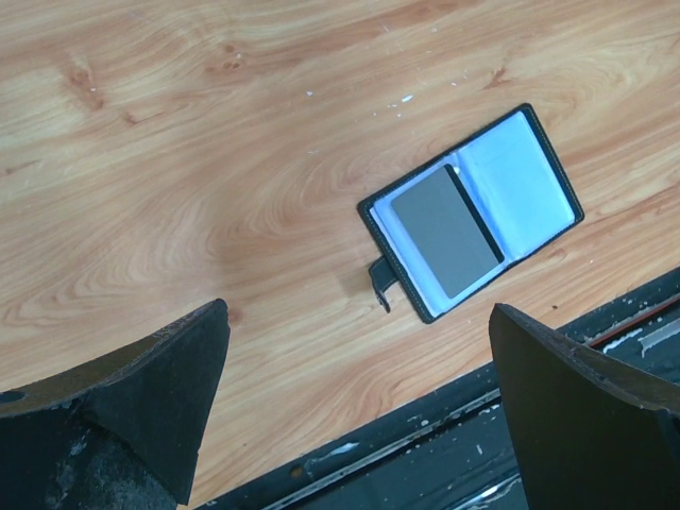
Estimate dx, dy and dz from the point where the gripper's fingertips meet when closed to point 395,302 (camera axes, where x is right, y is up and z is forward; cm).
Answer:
(3.5, -1.6, 18.9)

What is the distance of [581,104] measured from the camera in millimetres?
355

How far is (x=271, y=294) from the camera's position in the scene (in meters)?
0.32

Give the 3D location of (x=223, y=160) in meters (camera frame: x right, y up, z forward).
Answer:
(-0.076, 0.062, 0.309)

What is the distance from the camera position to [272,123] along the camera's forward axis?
313mm

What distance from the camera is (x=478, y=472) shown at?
360 mm

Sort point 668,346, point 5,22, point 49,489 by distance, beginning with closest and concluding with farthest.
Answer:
point 49,489
point 5,22
point 668,346

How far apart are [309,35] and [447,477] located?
34.4 centimetres

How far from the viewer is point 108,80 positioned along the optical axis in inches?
11.52

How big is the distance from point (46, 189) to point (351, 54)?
21.5cm

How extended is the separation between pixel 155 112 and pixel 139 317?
13.3 cm

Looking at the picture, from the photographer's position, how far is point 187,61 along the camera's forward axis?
11.83 inches

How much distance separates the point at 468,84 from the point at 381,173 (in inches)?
3.72

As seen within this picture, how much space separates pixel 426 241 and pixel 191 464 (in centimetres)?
24.2

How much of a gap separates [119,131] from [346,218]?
156 mm

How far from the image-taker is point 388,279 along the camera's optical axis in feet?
1.09

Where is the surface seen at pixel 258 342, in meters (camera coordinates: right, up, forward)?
(-0.056, -0.061, 0.321)

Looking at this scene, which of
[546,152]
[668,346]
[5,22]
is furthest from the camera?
[668,346]

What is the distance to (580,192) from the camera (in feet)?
1.18

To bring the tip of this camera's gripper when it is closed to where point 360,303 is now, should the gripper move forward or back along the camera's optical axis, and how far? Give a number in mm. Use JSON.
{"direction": "forward", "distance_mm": 184}

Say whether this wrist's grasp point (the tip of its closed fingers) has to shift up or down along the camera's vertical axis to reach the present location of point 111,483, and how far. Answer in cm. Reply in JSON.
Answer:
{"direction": "down", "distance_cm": 2.1}

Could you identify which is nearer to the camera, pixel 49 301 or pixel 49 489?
pixel 49 489

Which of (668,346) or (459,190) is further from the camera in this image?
(668,346)

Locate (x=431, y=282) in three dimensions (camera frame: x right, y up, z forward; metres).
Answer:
(0.067, -0.020, 0.333)

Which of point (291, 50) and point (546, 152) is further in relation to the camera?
point (546, 152)

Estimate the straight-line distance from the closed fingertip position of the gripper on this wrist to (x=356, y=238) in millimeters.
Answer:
182

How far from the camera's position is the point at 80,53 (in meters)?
0.29
